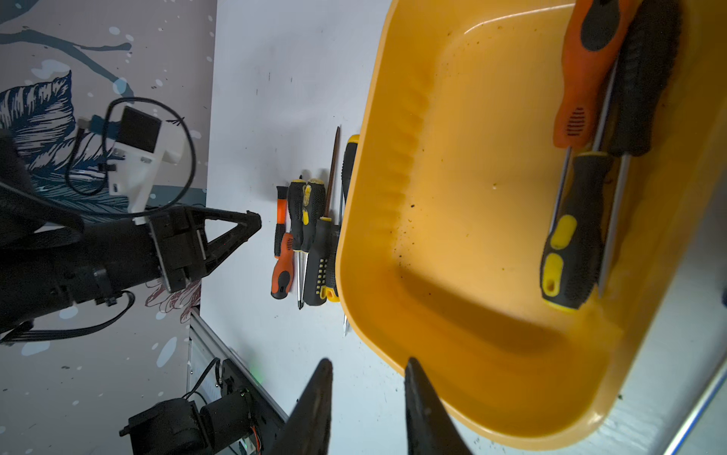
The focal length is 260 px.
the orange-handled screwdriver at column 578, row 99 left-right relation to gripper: Right.
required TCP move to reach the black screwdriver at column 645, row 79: 13.8 cm right, 9.2 cm up and 8.1 cm forward.
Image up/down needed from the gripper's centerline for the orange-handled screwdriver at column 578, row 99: Up.
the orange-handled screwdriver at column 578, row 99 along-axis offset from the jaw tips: 9.6 cm.
